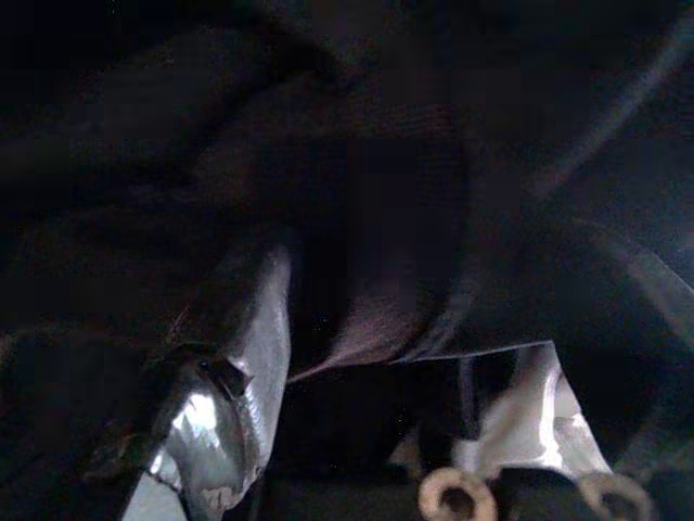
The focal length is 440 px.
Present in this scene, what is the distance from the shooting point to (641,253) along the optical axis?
0.242 ft

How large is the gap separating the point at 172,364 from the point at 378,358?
54 mm

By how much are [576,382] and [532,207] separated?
35 mm

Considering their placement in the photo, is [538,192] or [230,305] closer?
[230,305]

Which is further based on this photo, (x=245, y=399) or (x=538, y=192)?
(x=538, y=192)

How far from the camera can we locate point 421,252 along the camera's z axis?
0.09 m

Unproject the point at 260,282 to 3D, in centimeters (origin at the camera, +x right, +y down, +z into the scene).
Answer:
(-1.3, 0.4, 7.0)

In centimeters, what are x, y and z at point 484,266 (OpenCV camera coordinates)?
(2.9, 0.2, 9.1)

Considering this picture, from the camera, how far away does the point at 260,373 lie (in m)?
0.07

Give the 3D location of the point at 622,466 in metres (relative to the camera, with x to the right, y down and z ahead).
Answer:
(0.044, 0.033, 0.068)

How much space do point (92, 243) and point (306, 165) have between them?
5.4 cm

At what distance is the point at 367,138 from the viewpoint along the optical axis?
90 millimetres

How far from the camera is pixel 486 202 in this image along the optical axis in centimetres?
8.8

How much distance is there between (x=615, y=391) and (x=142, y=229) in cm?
10.1

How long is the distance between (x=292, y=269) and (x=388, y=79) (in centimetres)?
4.2

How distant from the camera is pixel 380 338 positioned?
0.10 meters

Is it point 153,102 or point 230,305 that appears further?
point 153,102

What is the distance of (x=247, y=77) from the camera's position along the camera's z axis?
0.09 meters

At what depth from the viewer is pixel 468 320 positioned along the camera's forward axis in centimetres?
9.7

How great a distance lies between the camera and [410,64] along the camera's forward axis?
86 mm

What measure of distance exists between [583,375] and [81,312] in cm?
11.0
